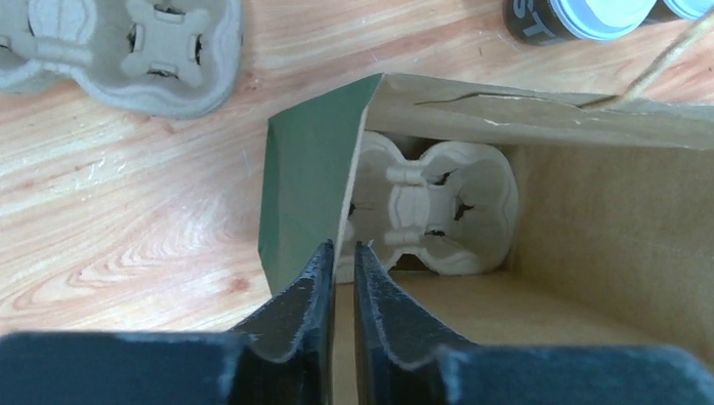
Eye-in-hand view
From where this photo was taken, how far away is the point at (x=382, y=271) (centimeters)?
About 11.6 centimeters.
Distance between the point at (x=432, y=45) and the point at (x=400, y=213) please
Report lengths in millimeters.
It's about 158 millimeters.
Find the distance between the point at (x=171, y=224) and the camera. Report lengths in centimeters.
Close to 36.2 centimeters.
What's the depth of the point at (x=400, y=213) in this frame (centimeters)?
About 36.3 centimeters from the camera.
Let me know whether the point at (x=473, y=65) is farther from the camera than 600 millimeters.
No
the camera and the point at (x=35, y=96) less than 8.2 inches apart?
No
